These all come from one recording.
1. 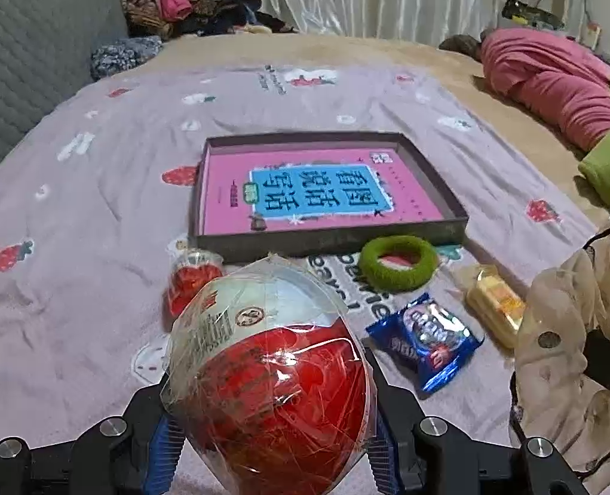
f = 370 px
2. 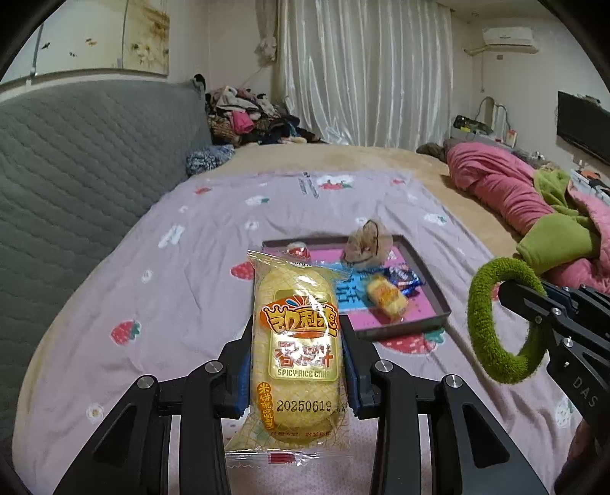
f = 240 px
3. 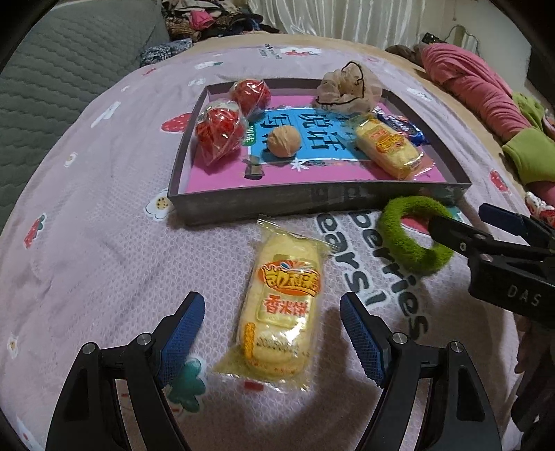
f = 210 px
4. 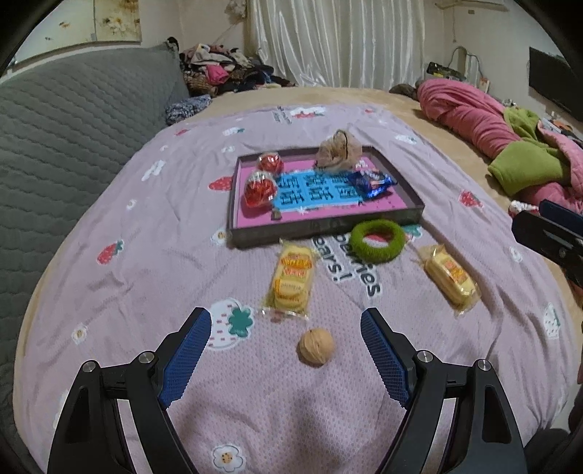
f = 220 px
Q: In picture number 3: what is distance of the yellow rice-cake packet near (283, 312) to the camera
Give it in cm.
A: 10.4 cm.
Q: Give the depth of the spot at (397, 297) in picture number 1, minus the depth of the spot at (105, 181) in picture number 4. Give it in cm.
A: -21.1 cm.
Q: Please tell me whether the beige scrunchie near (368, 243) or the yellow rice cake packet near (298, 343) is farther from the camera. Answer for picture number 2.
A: The beige scrunchie.
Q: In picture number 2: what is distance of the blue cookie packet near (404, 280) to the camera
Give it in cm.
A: 38.1 cm.
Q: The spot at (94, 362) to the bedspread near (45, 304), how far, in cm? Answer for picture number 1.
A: 9.6 cm.
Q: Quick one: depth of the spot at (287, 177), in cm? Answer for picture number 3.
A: 18.9 cm.
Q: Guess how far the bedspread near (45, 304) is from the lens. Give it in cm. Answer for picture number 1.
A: 29.2 cm.
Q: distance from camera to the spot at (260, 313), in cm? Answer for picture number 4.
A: 24.0 cm.
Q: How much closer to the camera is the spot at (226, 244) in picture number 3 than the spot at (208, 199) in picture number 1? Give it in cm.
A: 28.7 cm.
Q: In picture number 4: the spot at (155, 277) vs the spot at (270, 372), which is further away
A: The spot at (155, 277).
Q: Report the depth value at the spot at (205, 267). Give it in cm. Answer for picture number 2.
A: 45.2 cm.
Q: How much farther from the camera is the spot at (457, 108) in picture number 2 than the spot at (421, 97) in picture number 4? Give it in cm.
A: 140.8 cm.
